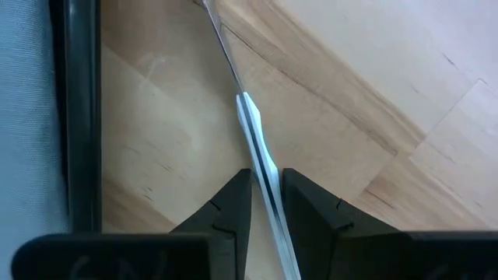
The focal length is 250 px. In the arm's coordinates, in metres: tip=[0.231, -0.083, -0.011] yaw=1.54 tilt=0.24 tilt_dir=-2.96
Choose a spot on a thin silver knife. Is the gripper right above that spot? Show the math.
Thin silver knife: at (257, 148)
Going straight down, the gripper lands at: (272, 183)
Offset right in the image ≈ -0.006 m
Offset up in the image ≈ 0.016 m
Image right, in the arm's axes = (cos(yaw), sin(yaw)) = (cos(1.54), sin(1.54)) = (0.031, 1.000)
Image up, in the arm's axes = (-sin(yaw), cos(yaw)) = (-1.000, 0.031)
Move = offset right * image right + offset up * image up = -0.006 * (0.031, 1.000) + 0.016 * (-1.000, 0.031) = (-0.016, -0.006) m
Goal = tip + move = (0.231, -0.083) + (-0.016, -0.006) = (0.215, -0.089) m
Distance to move = sqrt((-0.016)^2 + (-0.006)^2) = 0.017 m
Lined up (within 0.02 m)? 0.017 < 0.02, so yes
